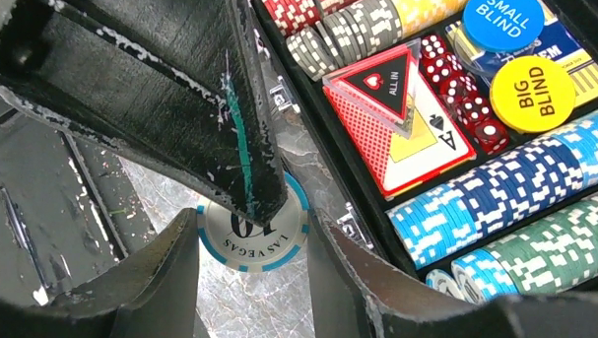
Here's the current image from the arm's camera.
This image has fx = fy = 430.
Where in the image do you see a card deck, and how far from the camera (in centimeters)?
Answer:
column 406, row 122, 28.6 centimetres
